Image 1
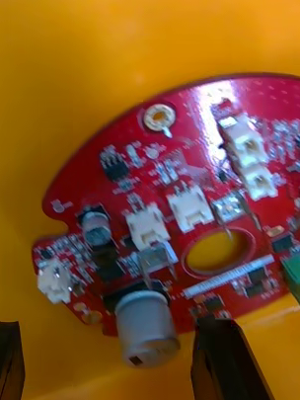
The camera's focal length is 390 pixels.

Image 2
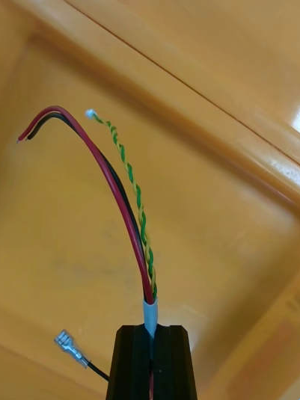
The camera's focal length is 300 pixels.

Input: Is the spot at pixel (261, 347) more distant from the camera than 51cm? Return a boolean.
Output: False
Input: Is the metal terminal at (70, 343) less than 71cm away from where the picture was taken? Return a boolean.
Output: True
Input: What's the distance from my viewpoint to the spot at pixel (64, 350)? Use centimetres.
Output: 29.1cm.
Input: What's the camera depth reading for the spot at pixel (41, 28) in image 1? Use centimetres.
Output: 7.9cm.
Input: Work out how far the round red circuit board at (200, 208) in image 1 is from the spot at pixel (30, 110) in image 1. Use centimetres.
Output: 4.6cm.
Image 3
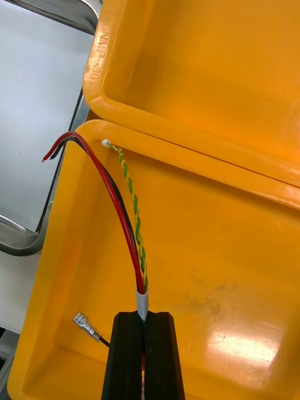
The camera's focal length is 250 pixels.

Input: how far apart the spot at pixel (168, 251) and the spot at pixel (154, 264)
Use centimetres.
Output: 2.3cm.
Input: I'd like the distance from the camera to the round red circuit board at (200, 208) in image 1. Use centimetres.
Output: 9.1cm.
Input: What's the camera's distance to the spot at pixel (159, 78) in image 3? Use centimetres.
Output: 23.5cm.
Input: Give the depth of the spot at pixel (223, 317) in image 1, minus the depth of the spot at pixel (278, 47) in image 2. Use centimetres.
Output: -8.3cm.
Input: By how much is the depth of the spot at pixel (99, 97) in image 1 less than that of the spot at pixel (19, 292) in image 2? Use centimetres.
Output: 18.3cm.
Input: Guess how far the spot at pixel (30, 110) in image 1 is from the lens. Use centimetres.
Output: 8.9cm.
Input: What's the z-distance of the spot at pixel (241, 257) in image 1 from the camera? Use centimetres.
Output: 12.1cm.
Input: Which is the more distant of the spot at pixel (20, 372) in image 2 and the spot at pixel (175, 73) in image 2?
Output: The spot at pixel (20, 372) in image 2.
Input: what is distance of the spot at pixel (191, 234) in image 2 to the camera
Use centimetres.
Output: 26.3cm.
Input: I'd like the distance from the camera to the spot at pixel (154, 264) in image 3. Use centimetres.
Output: 27.8cm.
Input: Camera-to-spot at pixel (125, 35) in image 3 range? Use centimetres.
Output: 18.1cm.
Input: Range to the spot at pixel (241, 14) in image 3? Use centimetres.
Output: 21.7cm.
